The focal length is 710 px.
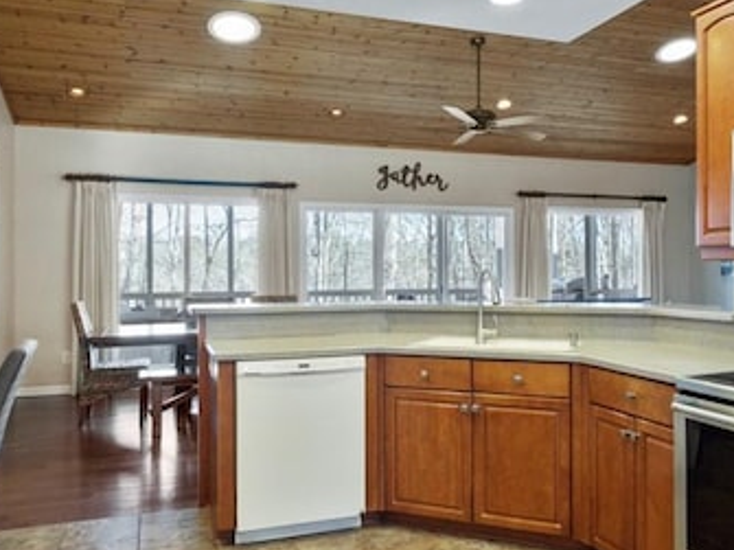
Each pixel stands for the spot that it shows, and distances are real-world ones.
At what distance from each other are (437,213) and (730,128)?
5906mm

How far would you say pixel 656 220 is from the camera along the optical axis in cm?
900

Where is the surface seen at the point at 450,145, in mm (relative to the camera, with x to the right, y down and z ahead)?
(974, -1481, 8126)

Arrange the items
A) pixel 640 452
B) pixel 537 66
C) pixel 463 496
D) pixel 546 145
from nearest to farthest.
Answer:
pixel 640 452
pixel 463 496
pixel 537 66
pixel 546 145

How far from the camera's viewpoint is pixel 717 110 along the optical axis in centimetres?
253

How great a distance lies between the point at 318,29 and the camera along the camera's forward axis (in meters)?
5.81

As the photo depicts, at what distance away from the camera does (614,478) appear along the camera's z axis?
8.90 ft

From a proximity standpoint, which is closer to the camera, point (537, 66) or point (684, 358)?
point (684, 358)

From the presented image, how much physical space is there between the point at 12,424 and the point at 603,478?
4.82 metres

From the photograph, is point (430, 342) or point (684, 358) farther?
point (430, 342)

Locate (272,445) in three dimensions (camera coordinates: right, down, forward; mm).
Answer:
(-418, 776, 3237)

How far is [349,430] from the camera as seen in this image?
131 inches

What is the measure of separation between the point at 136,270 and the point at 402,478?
196 inches

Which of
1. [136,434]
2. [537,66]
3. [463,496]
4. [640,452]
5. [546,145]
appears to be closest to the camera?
[640,452]

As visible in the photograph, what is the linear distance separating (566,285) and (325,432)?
624 cm

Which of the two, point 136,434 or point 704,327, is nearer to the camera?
point 704,327

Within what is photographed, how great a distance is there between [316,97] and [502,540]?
4.76 metres

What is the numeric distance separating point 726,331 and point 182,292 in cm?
589

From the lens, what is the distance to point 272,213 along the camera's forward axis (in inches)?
300

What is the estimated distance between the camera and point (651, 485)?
2.49 meters

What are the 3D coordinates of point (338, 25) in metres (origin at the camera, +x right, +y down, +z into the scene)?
(-0.21, -2.00, 5.76)

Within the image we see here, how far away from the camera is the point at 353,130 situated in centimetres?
759

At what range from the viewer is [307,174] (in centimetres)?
781
